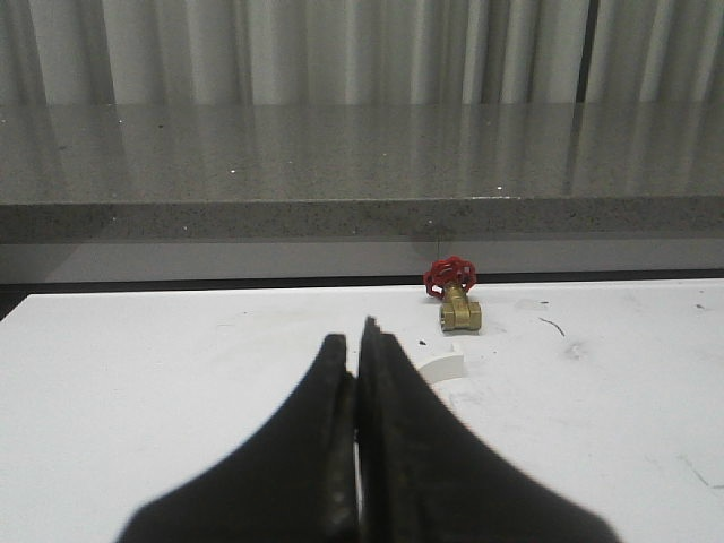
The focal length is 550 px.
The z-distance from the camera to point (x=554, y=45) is 39.7 inches.
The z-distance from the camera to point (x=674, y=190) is 22.5 inches.
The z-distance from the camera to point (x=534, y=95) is 41.8 inches.
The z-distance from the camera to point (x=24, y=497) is 12.9 inches.
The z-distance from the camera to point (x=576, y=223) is 22.2 inches.
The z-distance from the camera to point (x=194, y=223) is 21.8 inches.
